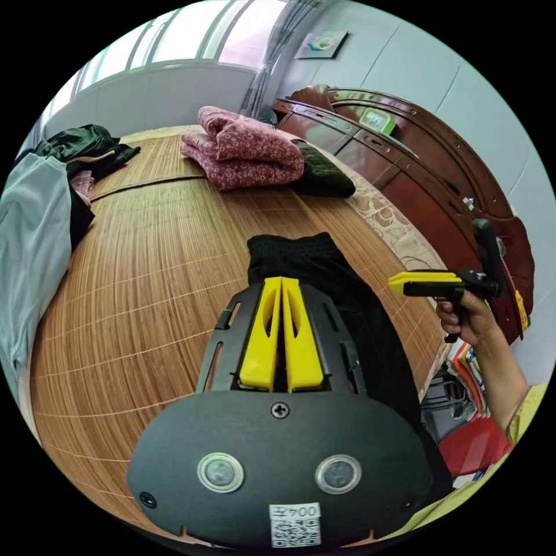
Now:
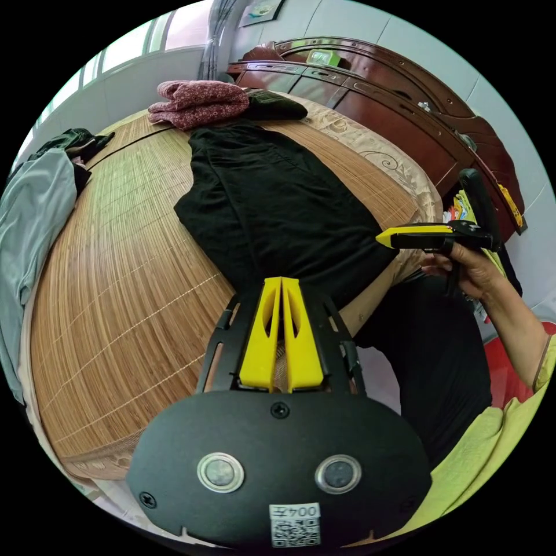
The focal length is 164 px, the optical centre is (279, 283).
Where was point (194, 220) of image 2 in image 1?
hidden
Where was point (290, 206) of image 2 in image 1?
hidden
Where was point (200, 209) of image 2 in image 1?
hidden
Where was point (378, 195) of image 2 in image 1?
[414, 333]
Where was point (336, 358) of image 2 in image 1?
on the gripper
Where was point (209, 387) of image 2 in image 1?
on the gripper
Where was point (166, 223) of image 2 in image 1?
hidden
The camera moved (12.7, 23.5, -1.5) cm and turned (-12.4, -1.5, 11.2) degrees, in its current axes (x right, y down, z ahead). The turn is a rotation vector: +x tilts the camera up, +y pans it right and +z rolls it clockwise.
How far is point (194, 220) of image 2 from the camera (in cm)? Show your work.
In image 1: hidden, so can't triangulate
Depth by eye: about 20.9 cm
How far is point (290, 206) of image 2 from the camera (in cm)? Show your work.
In image 1: hidden, so can't triangulate
Depth by eye: about 25.3 cm
